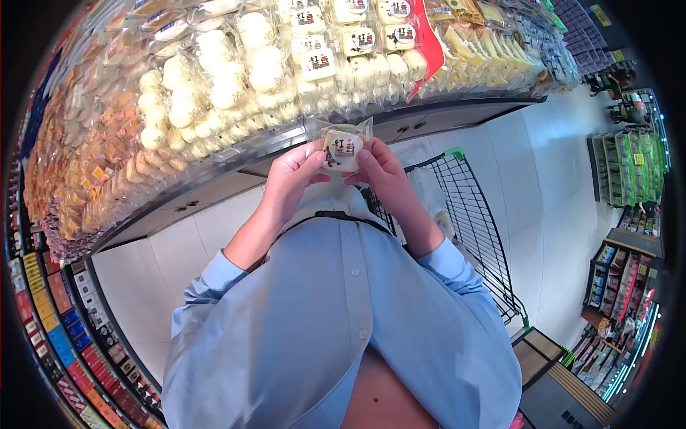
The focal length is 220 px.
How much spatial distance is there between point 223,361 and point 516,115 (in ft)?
8.044

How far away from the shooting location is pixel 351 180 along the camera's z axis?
0.386 meters

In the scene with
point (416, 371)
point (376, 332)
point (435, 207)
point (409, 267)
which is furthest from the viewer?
point (435, 207)

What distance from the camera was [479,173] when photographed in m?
1.479

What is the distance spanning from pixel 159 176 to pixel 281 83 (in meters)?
0.427

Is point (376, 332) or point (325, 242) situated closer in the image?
point (376, 332)

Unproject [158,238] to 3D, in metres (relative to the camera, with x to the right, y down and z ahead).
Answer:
(-1.595, 0.137, 1.433)

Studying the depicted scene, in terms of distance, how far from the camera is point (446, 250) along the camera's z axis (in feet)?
1.215

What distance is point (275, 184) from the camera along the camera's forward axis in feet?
1.019

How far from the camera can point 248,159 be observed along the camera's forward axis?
67.9 centimetres

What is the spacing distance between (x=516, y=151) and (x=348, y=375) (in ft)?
7.012

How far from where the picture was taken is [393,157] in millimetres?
337

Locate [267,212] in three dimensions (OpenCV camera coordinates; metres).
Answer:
(-0.108, -0.016, 0.313)

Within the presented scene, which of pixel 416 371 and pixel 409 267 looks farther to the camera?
pixel 409 267

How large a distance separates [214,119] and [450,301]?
0.538m

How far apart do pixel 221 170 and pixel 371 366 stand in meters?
0.766

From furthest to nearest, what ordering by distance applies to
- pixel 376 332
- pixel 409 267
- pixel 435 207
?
pixel 435 207, pixel 409 267, pixel 376 332

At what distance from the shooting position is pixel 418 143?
54.04 inches

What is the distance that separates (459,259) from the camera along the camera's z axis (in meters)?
0.372

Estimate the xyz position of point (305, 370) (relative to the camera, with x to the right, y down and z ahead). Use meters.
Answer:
(-0.032, 0.136, 0.167)

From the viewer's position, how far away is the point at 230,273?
1.033 ft

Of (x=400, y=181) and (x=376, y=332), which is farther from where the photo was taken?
(x=400, y=181)

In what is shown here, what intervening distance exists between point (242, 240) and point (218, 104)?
26.7 centimetres
